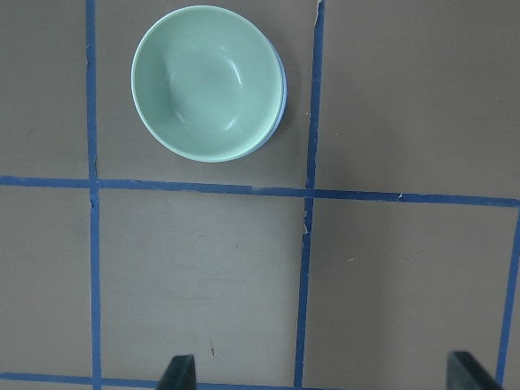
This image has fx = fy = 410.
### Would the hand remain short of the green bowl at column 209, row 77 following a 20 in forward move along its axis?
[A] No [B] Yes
A

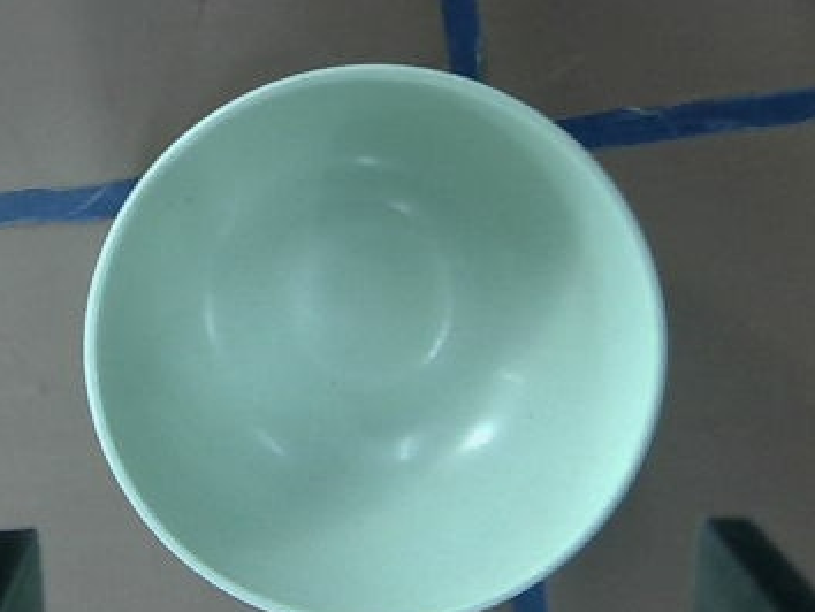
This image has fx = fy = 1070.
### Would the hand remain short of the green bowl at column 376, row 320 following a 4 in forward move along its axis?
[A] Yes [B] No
A

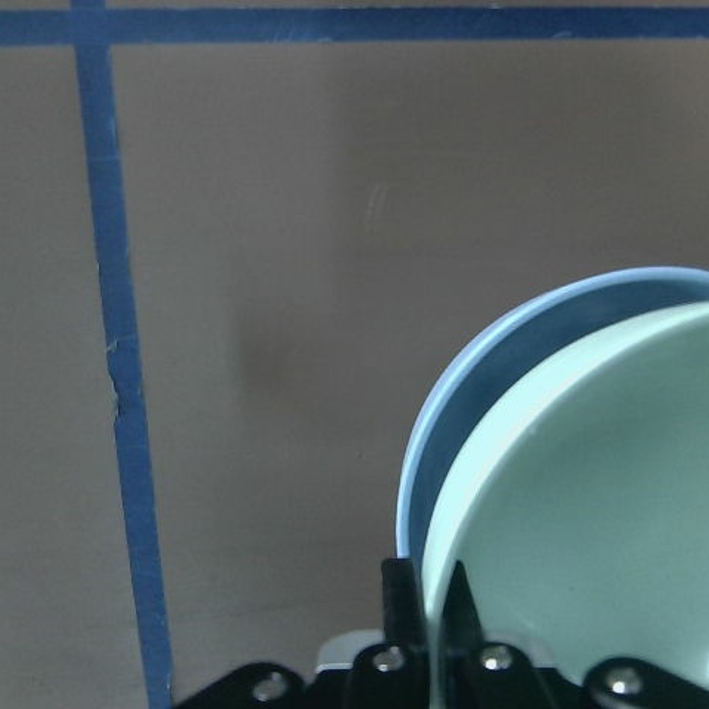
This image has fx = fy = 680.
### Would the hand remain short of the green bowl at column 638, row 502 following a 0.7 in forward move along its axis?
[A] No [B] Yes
B

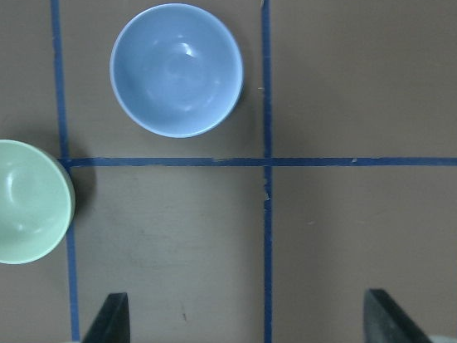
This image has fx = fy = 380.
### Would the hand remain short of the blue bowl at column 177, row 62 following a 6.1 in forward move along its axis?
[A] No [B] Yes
B

